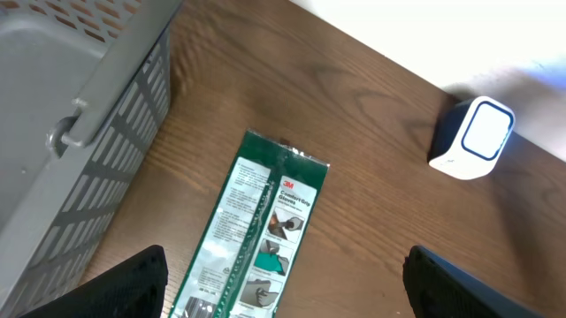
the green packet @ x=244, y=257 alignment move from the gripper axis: Left 5 cm, down 22 cm.
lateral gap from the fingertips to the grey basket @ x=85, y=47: Left 26 cm.
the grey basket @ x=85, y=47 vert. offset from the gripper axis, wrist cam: Up 4 cm.
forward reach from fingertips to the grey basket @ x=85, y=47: 33 cm.
